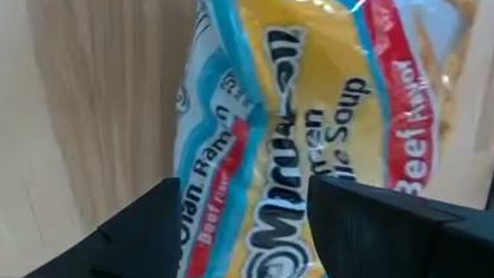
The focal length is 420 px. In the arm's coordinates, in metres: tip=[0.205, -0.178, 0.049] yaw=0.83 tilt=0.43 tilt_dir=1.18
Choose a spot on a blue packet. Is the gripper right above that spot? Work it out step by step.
Blue packet: at (305, 146)
Going straight down, the gripper lands at: (226, 184)
Offset right in the picture ≈ 0.024 m
Offset up in the picture ≈ 0.010 m
Picture right, in the arm's axes = (cos(yaw), sin(yaw)) = (cos(0.83), sin(0.83)) = (0.675, 0.738)
Picture up, in the arm's axes = (-sin(yaw), cos(yaw)) = (-0.738, 0.675)
Move = offset right × picture right + offset up × picture up = 0.024 × (0.675, 0.738) + 0.010 × (-0.738, 0.675) = (0.009, 0.024) m
New position = tip + move = (0.205, -0.178) + (0.009, 0.024) = (0.214, -0.154) m
Distance to move = √(0.009² + 0.024²) = 0.026 m
Lined up (within 0.02 m)? 0.026 ≥ 0.02, so no
